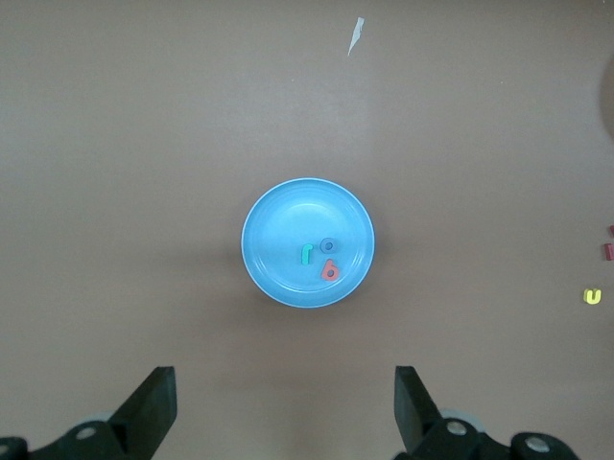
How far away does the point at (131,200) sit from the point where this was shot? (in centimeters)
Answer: Around 55.8 cm.
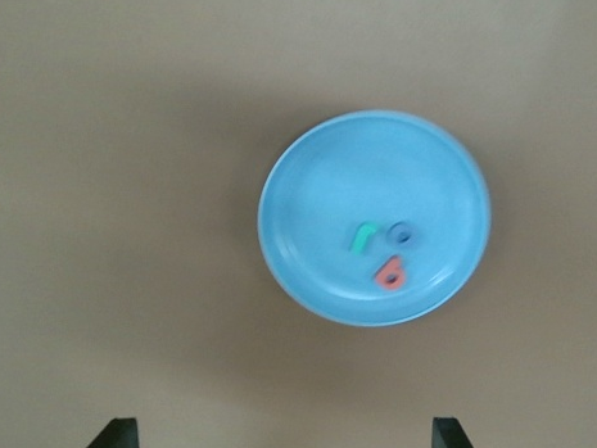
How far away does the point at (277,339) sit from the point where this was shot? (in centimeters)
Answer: Around 50.7 cm.
